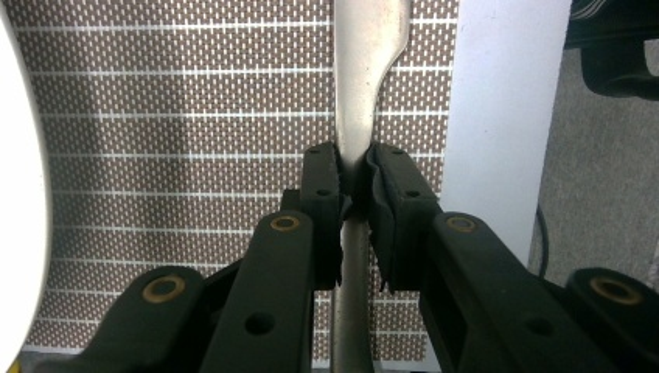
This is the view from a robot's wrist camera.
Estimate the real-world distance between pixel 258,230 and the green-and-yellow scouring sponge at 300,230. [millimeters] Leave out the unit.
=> not found
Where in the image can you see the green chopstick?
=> can't see any green chopstick
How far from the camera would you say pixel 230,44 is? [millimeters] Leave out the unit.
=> 101
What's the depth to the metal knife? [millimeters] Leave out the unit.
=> 92
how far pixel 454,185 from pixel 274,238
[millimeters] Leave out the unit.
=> 67
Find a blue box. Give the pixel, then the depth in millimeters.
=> blue box not found
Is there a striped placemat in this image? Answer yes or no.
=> yes
